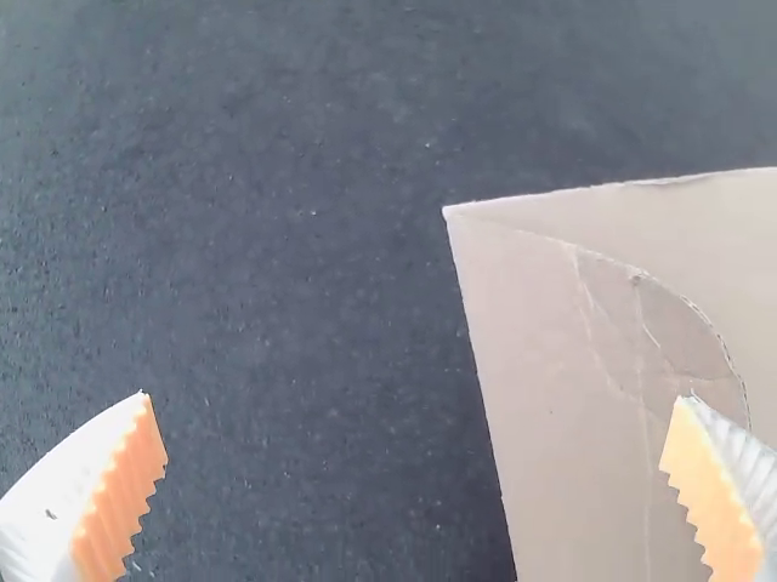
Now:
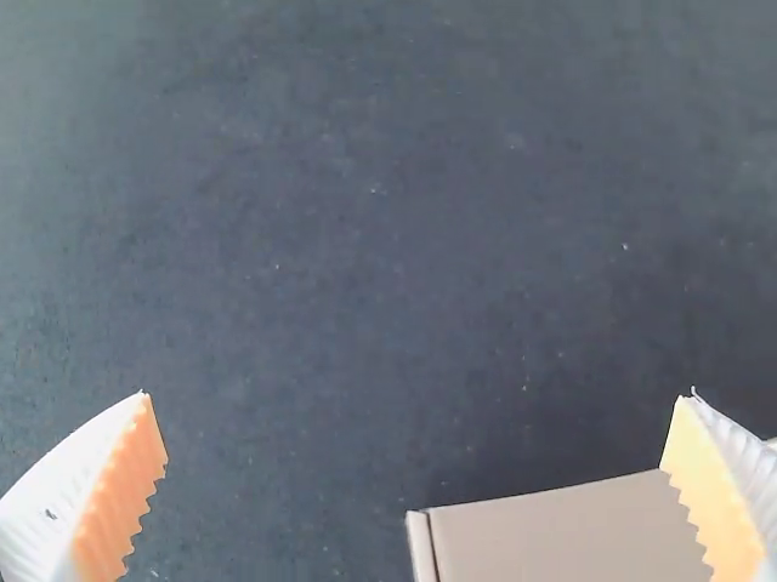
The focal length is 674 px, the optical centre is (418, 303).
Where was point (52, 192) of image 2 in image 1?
[45, 85]
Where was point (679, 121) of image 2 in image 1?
[731, 133]
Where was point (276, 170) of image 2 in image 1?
[318, 100]
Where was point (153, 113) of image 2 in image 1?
[177, 13]
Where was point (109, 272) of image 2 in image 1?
[105, 188]
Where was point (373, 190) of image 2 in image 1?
[428, 143]
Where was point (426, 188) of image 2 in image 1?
[486, 151]
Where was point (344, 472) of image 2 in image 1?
[377, 465]
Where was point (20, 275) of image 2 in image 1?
out of view
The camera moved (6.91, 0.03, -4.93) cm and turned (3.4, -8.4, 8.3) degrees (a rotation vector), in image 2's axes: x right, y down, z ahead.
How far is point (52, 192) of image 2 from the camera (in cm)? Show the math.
Same point in image 1: (45, 85)
Lens distortion: too large to triangulate
Estimated depth ~ 37.8 cm
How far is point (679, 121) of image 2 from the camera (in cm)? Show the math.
Same point in image 1: (731, 133)
Lens distortion: too large to triangulate
Estimated depth ~ 41.6 cm
